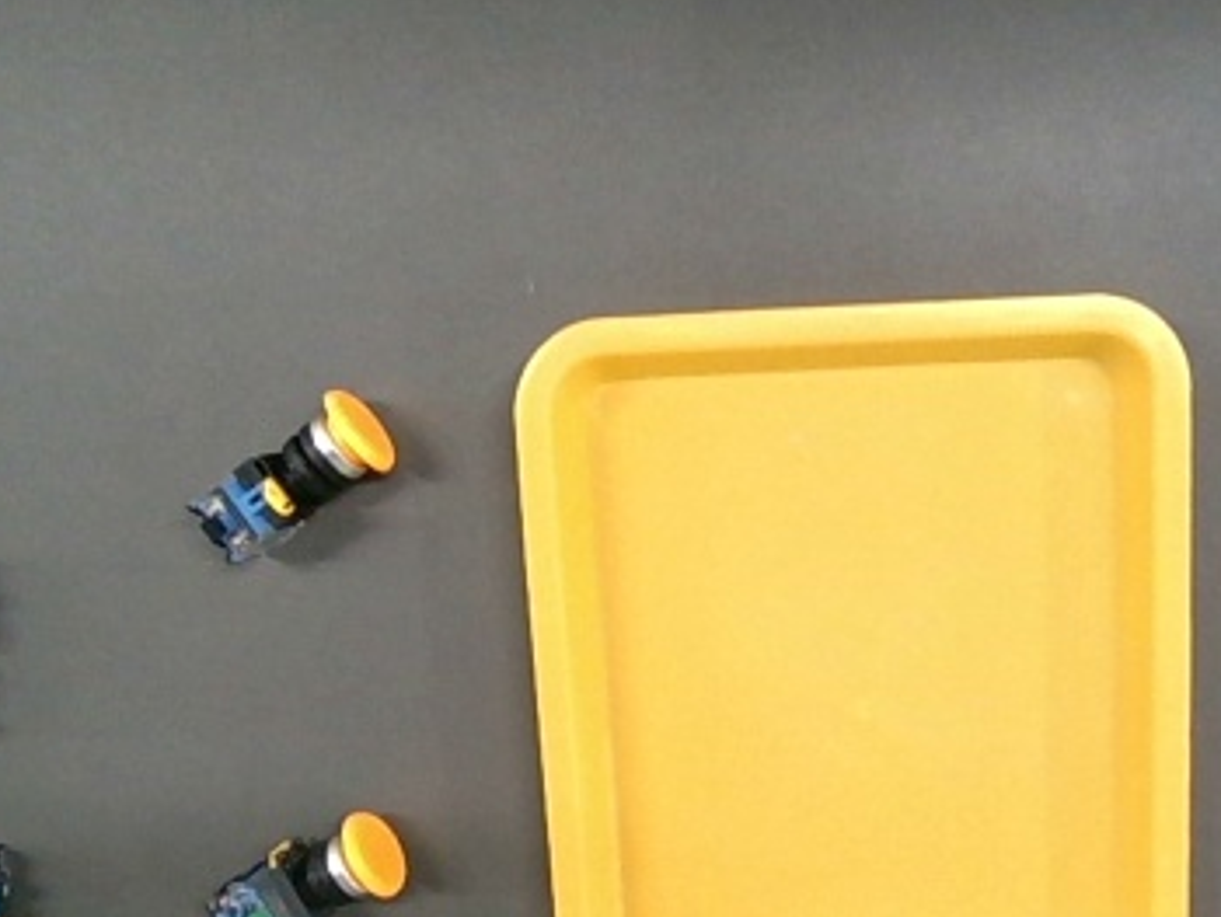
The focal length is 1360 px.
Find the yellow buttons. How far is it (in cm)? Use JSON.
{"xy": [308, 475], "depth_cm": 54.5}
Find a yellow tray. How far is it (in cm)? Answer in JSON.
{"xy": [866, 695], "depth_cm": 57.9}
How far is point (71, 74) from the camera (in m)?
0.547
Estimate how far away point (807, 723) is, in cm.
58.2
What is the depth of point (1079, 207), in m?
0.543
